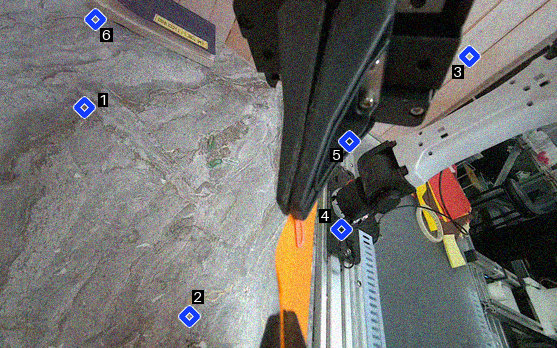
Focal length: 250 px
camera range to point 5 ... 12.1 centimeters
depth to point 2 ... 26.6 centimeters
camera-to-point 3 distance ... 55.8 centimeters
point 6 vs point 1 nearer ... point 1
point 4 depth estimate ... 43.6 centimeters
